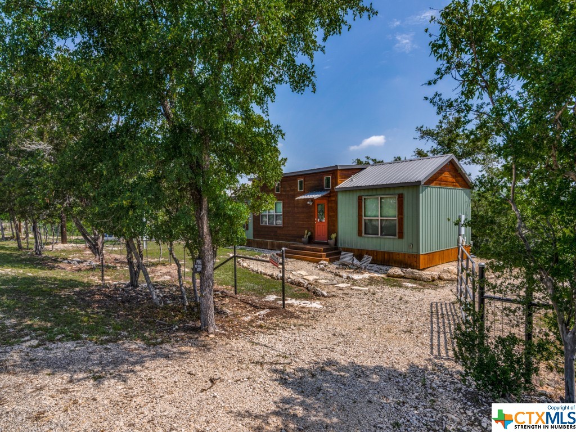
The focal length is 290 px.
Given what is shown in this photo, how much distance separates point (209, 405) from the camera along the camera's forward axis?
10.1ft

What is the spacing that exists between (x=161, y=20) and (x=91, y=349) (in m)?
5.01

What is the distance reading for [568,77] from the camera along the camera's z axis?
7.07 feet

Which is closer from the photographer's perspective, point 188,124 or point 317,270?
point 188,124

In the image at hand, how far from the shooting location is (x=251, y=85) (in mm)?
5113

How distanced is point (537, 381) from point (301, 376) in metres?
2.95

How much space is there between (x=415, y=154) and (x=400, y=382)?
2149 centimetres

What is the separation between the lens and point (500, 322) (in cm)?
577

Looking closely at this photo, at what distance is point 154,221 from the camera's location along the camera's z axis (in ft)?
16.6

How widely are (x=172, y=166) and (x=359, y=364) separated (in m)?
4.03

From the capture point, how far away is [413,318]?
610 cm

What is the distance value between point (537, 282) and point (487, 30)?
252cm

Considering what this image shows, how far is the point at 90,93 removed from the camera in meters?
4.57

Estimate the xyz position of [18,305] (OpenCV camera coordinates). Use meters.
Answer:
(-5.82, 1.94, 6.33)

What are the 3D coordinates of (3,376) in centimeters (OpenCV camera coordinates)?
(-345, 194, 355)

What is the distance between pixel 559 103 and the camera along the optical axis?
2371 mm

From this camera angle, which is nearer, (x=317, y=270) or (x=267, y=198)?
(x=267, y=198)

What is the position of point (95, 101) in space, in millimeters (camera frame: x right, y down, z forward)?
(-3129, -1859, 4762)

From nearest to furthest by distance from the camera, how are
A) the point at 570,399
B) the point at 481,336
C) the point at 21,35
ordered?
the point at 570,399 → the point at 481,336 → the point at 21,35

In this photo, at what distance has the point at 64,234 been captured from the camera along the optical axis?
2127 cm

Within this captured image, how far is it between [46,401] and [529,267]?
5.00 m

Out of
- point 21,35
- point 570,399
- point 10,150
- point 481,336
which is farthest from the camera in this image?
point 10,150

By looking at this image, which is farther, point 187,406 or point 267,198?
point 267,198
